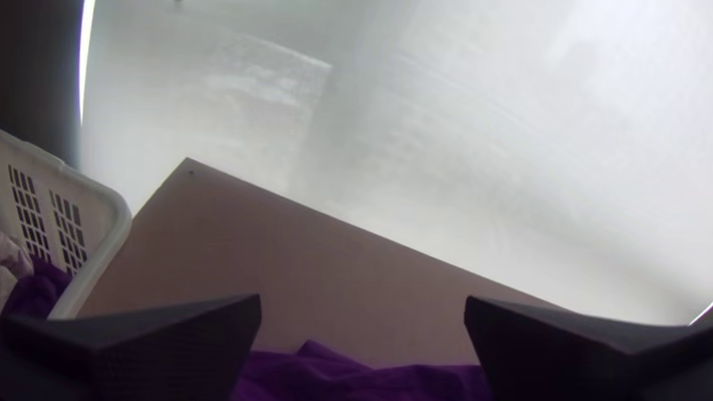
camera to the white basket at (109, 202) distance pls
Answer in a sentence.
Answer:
Its depth is about 33.6 cm.
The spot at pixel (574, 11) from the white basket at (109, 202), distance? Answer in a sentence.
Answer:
My estimate is 66.4 cm.
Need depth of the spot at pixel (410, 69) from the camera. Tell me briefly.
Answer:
Maybe 46.5 cm.
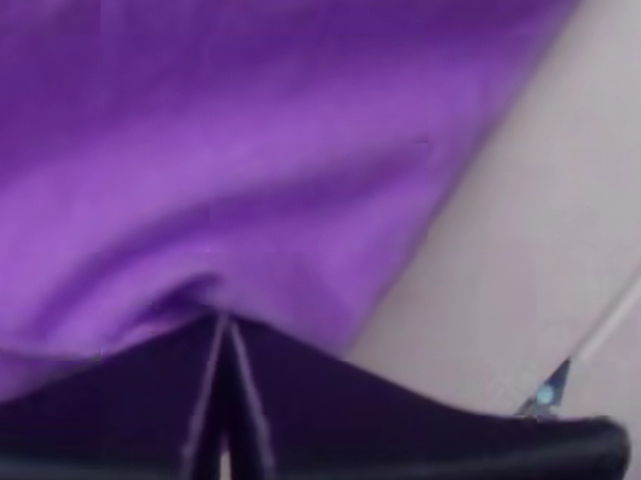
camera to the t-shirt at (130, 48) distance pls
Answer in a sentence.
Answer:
Its depth is about 10.1 cm.
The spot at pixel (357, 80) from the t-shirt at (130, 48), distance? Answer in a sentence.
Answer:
My estimate is 5.1 cm.
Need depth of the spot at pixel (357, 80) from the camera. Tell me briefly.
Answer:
Maybe 12.7 cm.
